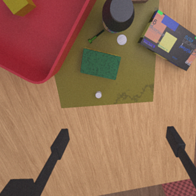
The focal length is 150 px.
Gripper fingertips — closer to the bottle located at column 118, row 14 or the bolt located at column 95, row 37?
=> Nearer: the bottle
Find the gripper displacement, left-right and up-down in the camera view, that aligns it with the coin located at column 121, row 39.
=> Move 0.5 in to the right and 3.3 in up to align with the coin located at column 121, row 39.
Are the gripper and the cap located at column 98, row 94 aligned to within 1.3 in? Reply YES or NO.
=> NO
